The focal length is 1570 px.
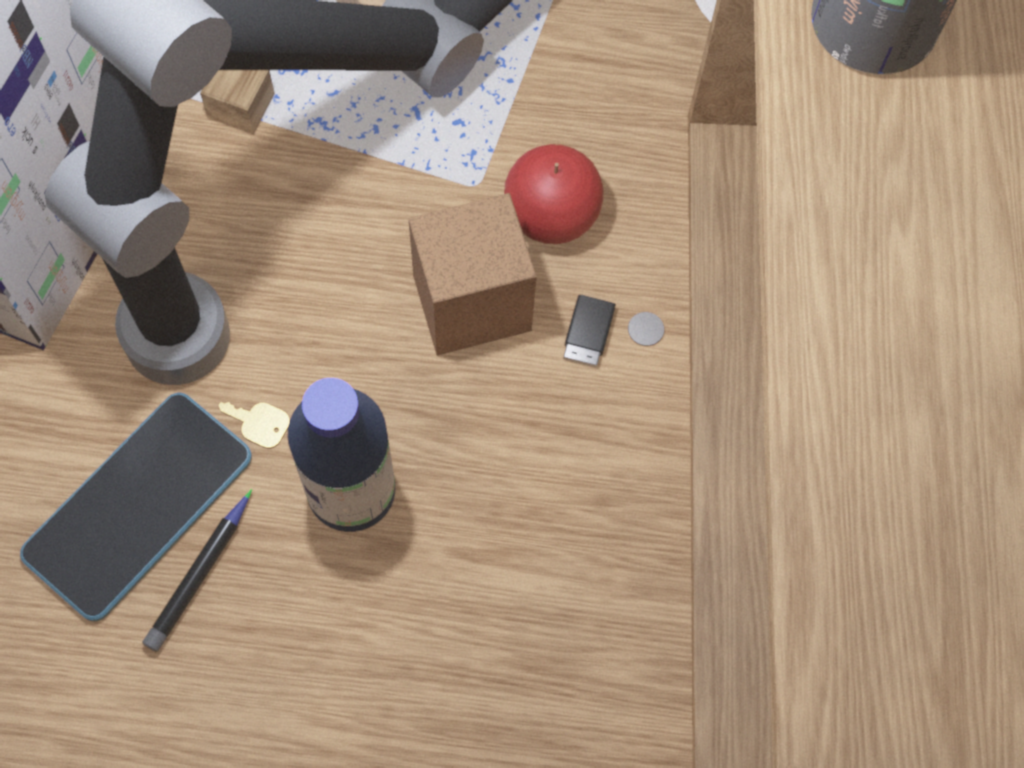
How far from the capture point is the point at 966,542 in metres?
0.711

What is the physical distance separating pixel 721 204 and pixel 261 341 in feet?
1.061

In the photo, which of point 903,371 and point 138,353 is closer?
point 903,371

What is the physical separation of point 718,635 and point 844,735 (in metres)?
0.284

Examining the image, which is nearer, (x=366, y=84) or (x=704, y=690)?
(x=704, y=690)

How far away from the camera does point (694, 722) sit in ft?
3.100

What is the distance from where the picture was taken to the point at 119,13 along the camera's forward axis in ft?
2.443

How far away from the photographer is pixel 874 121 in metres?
0.787

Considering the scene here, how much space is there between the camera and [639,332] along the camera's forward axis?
104.3 cm

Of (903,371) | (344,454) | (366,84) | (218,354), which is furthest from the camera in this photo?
(366,84)

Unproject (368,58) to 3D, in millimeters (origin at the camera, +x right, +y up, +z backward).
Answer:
(-87, 197, -948)

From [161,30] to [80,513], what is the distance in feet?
1.195

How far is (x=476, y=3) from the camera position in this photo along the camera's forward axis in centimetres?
104.0

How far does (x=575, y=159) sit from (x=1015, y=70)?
312 mm

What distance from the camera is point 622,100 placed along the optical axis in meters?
1.108

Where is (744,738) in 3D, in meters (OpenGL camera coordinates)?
(0.139, -0.212, -0.940)

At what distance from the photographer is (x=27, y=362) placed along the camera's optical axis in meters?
1.028
